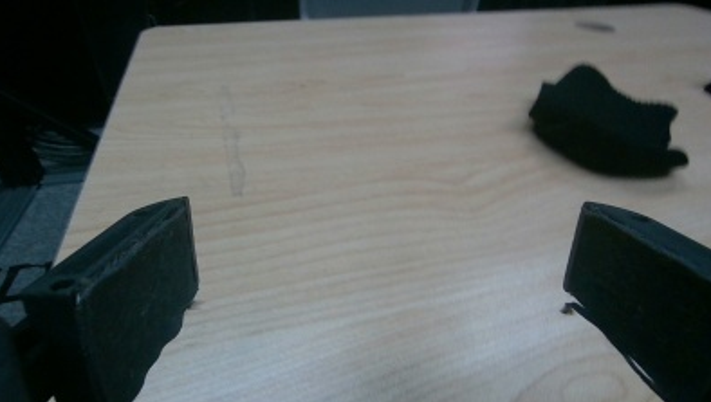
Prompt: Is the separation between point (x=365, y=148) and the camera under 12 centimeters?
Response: No

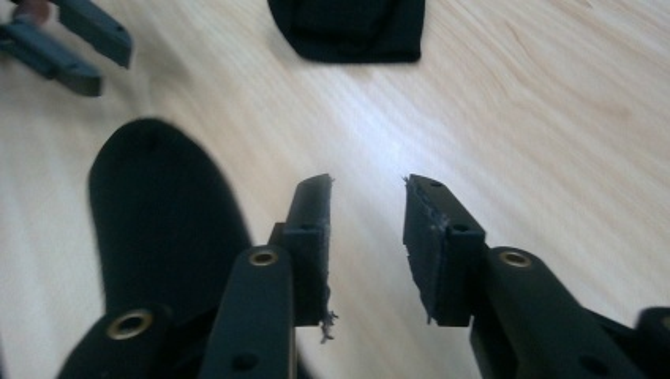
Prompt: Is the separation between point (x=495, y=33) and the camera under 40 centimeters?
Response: Yes

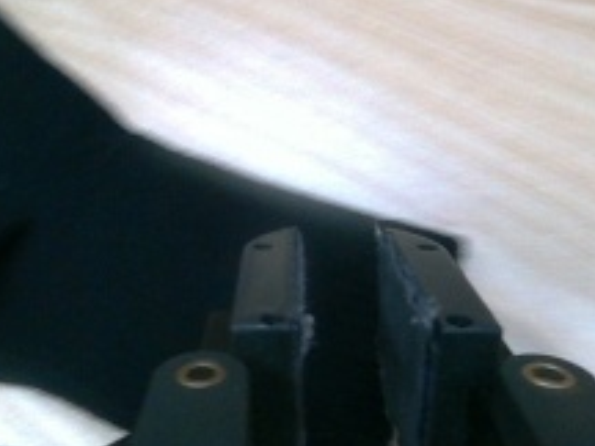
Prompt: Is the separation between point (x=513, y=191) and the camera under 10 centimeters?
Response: No

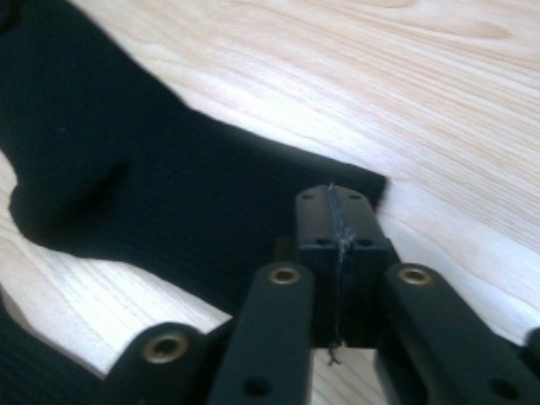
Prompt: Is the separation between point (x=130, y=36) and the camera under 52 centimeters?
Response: Yes

